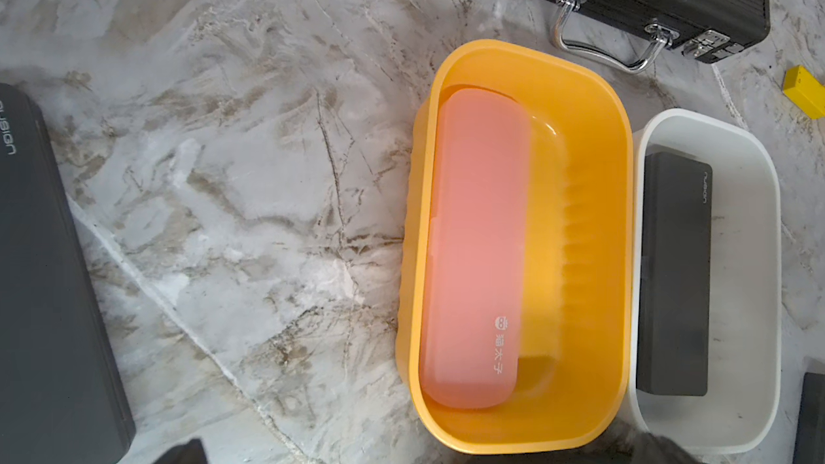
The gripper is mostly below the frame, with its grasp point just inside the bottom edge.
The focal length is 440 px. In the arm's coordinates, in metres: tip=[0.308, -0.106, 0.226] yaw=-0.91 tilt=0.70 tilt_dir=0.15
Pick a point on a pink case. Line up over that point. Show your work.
Pink case: at (473, 248)
Going straight down, the gripper lands at: (297, 337)
Error right in the picture ≈ 0.117 m
Error up in the picture ≈ 0.056 m
Picture right, in the arm's axes = (cos(yaw), sin(yaw)) = (cos(-0.91), sin(-0.91)) = (0.614, -0.790)
Picture up, in the arm's axes = (-sin(yaw), cos(yaw)) = (0.790, 0.614)
Move = error right × picture right + error up × picture up = 0.117 × (0.614, -0.790) + 0.056 × (0.790, 0.614) = (0.116, -0.058) m
Target = tip + move = (0.308, -0.106) + (0.116, -0.058) = (0.424, -0.164) m
Length of the move = √(0.116² + (-0.058)²) = 0.130 m
Lined up before moving (within 0.02 m)? 0.130 ≥ 0.02, so no
